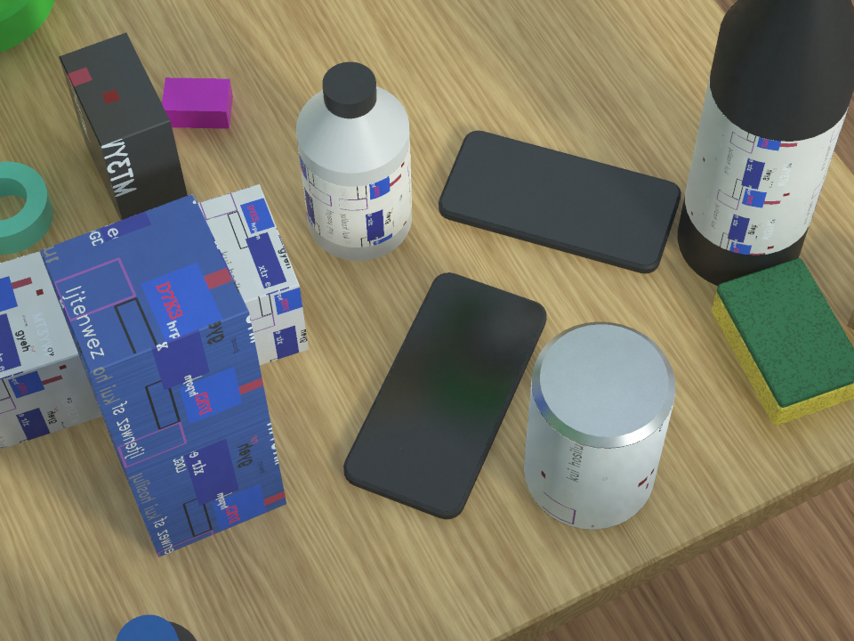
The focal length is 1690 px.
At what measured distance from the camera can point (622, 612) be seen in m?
1.585

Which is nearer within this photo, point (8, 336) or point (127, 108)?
point (8, 336)

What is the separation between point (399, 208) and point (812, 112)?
25.9cm

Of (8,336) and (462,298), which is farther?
(462,298)

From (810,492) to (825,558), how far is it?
67.2cm

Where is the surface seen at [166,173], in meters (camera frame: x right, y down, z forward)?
(-0.157, -0.089, 1.020)

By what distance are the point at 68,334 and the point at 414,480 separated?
0.208 meters

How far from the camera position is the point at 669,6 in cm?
113.7

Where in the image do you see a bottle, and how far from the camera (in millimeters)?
(355, 165), 955 millimeters

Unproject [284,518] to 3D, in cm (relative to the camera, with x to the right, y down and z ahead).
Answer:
(-8.0, 11.1, 94.8)

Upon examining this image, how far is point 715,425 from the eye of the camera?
97.5 centimetres

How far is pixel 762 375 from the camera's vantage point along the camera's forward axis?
963mm

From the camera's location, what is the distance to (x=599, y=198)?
1.047 m

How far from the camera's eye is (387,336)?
1.008 meters

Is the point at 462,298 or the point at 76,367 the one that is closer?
the point at 76,367

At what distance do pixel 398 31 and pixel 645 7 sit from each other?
168 millimetres

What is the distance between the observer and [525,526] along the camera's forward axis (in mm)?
944

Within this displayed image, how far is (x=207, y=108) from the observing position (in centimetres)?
107.5
